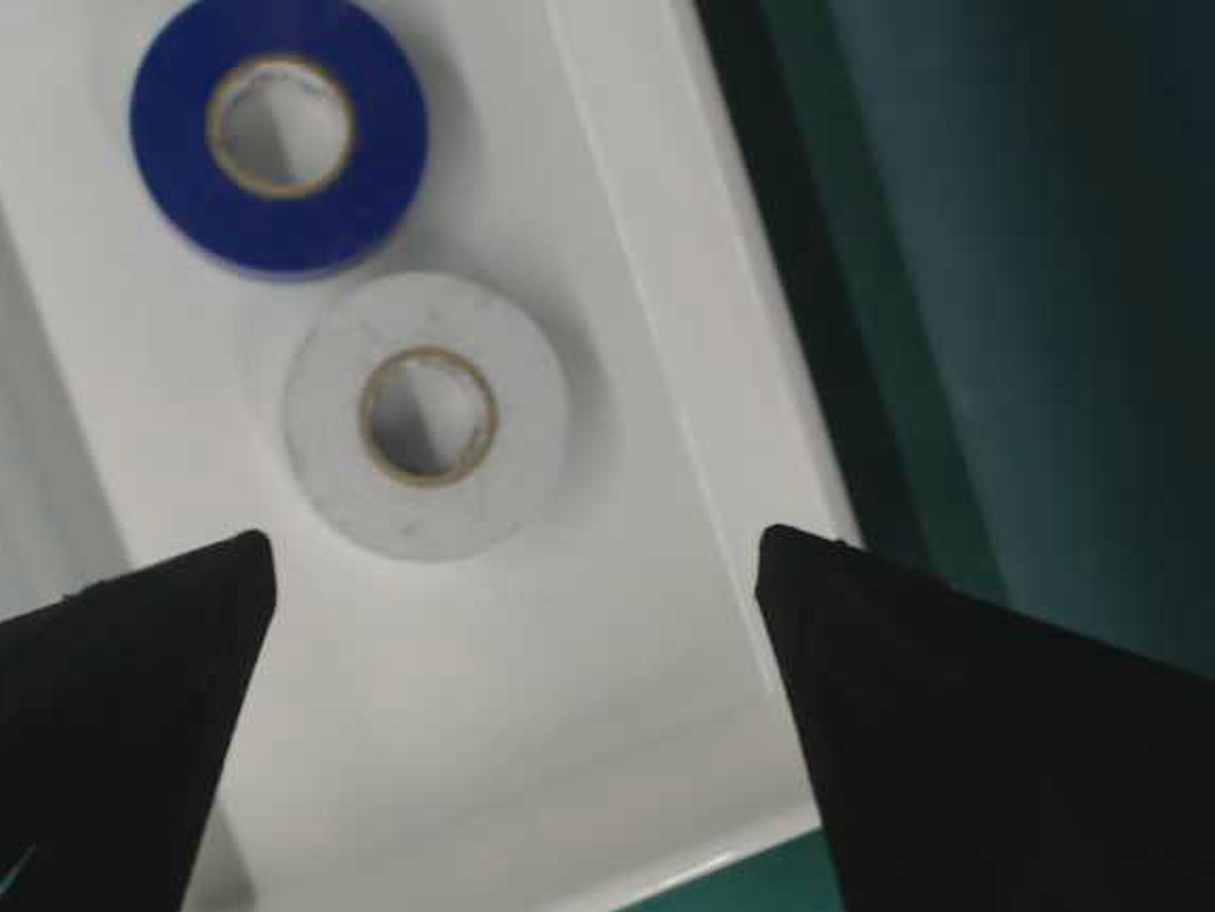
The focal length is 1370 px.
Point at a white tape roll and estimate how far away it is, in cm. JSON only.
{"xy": [426, 401], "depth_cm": 36.4}
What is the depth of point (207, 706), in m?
0.14
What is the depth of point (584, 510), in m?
0.39
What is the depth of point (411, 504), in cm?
36.2
